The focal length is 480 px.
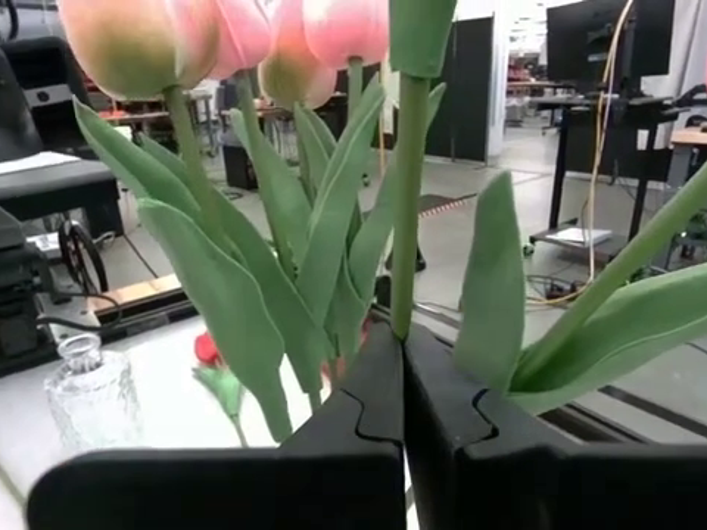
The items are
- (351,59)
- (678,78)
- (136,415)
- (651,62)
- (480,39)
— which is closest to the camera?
(351,59)

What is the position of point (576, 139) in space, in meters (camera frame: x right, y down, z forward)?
(1.446, -0.815, 3.078)

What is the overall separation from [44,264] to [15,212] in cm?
38.8

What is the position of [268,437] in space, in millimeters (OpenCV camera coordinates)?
(-75, 154, 422)

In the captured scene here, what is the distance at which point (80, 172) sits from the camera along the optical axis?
2.953 feet

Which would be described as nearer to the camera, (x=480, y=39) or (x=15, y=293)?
(x=15, y=293)

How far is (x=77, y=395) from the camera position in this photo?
361 millimetres

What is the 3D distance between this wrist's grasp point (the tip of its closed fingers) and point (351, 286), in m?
0.055

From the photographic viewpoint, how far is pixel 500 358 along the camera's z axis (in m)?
0.098

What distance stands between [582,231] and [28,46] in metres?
3.147

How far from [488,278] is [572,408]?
1.283 feet

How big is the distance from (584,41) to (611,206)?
143.9 centimetres

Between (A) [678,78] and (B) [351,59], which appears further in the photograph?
(A) [678,78]

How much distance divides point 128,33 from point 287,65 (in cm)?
7.2

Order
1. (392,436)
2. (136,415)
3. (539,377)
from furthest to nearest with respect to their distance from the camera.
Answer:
(136,415), (539,377), (392,436)

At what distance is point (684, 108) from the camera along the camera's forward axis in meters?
2.368

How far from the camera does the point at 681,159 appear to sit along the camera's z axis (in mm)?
2414

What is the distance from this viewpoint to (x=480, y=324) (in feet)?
0.317

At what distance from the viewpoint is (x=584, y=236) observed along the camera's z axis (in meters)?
2.911

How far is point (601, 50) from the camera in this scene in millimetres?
2456

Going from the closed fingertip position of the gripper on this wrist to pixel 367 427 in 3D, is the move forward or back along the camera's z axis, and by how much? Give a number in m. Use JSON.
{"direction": "back", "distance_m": 0.047}

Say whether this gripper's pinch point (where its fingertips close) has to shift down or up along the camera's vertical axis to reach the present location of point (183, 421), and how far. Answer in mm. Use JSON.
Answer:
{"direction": "down", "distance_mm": 129}

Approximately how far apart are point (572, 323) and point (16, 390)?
0.573 m

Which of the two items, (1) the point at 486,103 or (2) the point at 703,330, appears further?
(1) the point at 486,103

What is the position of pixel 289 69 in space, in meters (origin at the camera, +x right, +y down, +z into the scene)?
(-0.023, -0.069, 0.168)

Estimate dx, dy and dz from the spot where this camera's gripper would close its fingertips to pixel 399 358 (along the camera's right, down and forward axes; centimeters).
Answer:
(-0.2, -0.2, -2.2)

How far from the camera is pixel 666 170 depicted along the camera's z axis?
2.572 m
